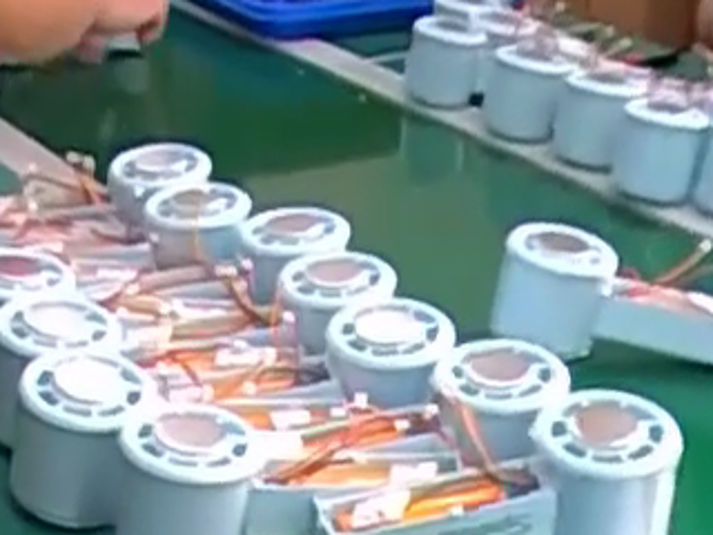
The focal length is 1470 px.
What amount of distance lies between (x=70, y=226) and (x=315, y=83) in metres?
0.47

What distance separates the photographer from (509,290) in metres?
0.78

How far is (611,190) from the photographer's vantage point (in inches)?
40.21

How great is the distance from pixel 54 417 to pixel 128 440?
0.04 meters

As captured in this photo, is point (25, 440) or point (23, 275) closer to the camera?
point (25, 440)

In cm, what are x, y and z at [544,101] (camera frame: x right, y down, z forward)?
(13.7, -12.1, 109.0)

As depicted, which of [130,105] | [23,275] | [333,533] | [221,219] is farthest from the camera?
[130,105]

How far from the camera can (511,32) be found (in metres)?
1.09

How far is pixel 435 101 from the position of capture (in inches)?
45.85

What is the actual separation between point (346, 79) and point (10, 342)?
0.64 m

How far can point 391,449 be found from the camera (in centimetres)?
61.9

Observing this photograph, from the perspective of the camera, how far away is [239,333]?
0.72m

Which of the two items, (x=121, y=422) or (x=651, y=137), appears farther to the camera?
(x=651, y=137)

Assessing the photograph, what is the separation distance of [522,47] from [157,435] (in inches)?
23.83

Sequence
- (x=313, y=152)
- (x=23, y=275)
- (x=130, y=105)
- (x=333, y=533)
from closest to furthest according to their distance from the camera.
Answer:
(x=333, y=533) < (x=23, y=275) < (x=313, y=152) < (x=130, y=105)

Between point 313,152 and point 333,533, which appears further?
point 313,152

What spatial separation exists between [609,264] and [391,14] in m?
0.57

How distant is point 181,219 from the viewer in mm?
785

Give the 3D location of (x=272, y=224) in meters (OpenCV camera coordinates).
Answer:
(-0.044, -0.023, 0.770)

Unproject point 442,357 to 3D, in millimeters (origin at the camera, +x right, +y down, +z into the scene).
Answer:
(38, 40, 653)

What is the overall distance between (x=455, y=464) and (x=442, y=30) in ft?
1.83

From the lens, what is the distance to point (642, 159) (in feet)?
3.30

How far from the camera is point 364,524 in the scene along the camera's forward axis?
0.60m
